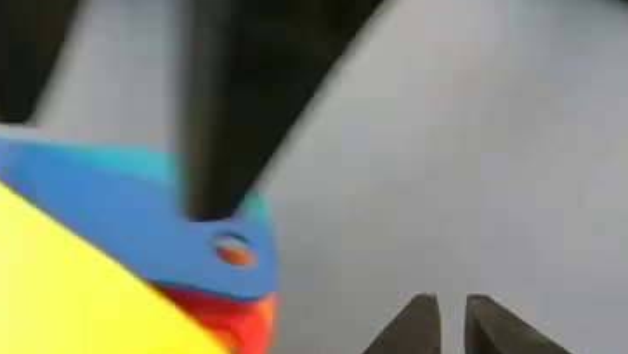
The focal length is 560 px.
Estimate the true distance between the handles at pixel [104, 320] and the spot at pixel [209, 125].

4.4 cm.

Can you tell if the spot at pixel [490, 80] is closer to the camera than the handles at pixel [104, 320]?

No.

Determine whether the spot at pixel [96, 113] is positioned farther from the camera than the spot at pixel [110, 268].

Yes.

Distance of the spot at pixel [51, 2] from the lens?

15.1 cm.

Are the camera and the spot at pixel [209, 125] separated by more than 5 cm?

Yes.

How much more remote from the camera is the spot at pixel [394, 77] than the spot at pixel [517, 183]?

4.3 cm.

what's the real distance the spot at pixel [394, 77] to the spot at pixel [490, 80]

4.9 cm.

